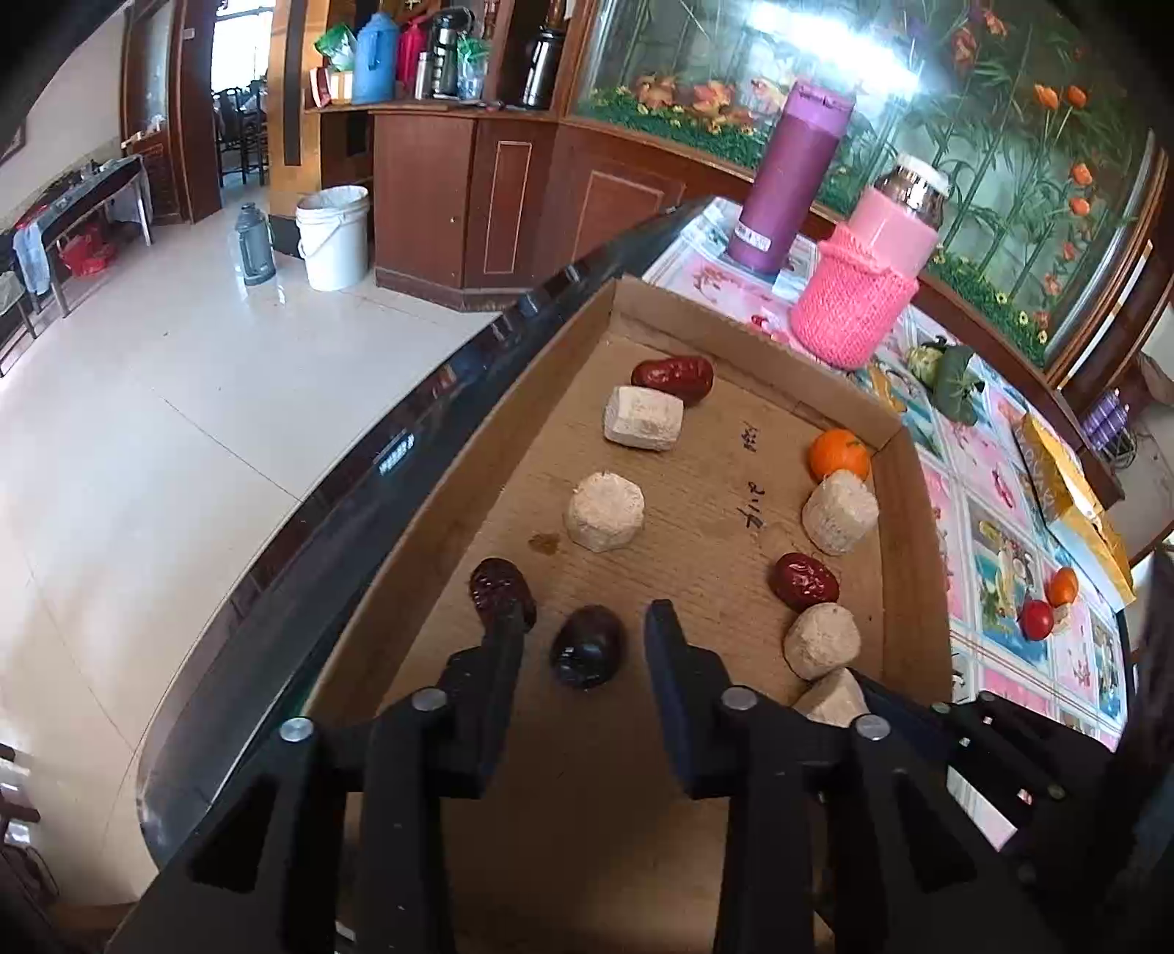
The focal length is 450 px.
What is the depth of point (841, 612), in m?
0.15
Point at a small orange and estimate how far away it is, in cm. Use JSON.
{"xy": [837, 448], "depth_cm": 20.9}
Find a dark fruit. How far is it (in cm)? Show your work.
Pixel: (588, 643)
Opposite edges: (557, 634), (621, 660)
Size in pixels = √((621 - 557)² + (660 - 634)²) = 69 px
Physical size ≈ 2.2 cm
Distance from the camera = focal length × physical size / size in pixels = 450 × 2.2 / 69 = 14.3 cm
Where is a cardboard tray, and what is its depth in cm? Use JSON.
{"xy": [585, 846], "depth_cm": 11.0}
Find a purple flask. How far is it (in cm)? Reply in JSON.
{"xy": [760, 243], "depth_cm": 37.9}
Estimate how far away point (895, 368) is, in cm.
36.3
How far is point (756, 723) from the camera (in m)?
0.07
